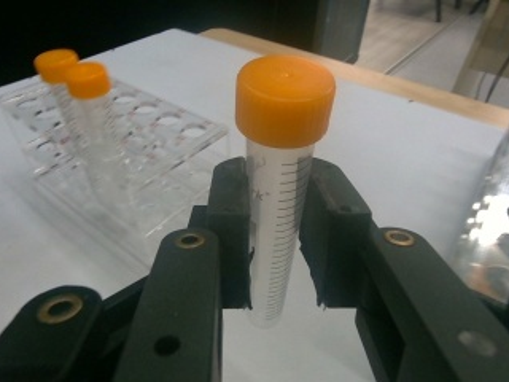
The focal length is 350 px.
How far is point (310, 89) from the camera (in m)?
0.063
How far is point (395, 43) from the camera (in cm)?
257.1
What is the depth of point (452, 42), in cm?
262.9
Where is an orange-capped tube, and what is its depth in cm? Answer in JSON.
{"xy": [285, 86], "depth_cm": 6.2}
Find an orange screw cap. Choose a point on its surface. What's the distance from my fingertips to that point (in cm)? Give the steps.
Where the fingertips would meet: at (276, 211), depth ≈ 11.2 cm
Orange screw cap: at (86, 77), depth ≈ 16.7 cm
Forward = object depth − fingertip depth = 16.7 − 11.2 = 5.5 cm
Right of the fingertips ≈ -8.8 cm
Down from the fingertips ≈ -6.2 cm
Straight-line distance = √(forward² + right² + down²) = √(5.5² + (-8.8)² + (-6.2)²) = 12.1 cm
